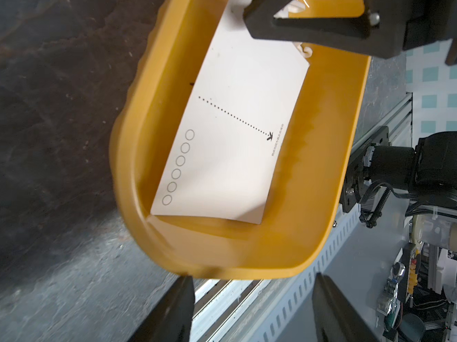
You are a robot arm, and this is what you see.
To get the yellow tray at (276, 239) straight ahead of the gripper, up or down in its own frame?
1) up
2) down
2)
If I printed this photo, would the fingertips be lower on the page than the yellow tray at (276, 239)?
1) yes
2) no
1)
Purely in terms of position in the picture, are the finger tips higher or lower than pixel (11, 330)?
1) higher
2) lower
1)
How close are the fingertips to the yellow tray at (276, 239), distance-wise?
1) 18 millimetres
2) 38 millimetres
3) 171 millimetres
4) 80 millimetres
4)
